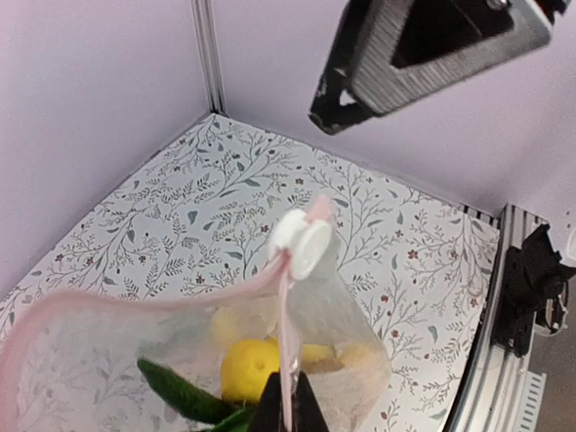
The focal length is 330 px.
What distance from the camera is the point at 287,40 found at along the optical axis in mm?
603

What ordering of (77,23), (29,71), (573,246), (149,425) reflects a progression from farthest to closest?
(77,23), (29,71), (149,425), (573,246)

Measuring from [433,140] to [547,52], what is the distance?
0.918 ft

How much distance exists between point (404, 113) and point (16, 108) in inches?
26.96

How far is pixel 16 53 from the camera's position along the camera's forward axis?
0.346 m

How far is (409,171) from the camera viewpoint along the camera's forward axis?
0.658 meters

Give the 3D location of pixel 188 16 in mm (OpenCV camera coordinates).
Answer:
(-218, -441, 621)

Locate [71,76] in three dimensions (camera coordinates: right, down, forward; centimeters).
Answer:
(-37.3, -24.1, 45.6)

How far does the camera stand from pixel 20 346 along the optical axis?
0.399m

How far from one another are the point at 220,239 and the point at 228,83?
1.402ft

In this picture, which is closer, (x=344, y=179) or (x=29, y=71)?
(x=29, y=71)

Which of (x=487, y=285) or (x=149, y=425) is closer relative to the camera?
(x=149, y=425)

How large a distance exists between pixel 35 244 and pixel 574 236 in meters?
0.859

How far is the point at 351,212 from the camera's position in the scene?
0.577 meters

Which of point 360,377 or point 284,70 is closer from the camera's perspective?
point 360,377

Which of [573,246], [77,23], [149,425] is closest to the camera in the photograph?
[573,246]

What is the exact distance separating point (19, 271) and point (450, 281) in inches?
30.44

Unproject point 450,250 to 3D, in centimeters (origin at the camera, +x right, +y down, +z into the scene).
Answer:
(27.6, 5.8, 51.8)

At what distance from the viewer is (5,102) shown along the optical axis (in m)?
0.365

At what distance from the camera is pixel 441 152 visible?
60.0 centimetres

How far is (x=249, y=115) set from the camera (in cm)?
80.3

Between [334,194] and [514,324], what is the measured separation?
383mm

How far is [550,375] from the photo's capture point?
0.359 meters
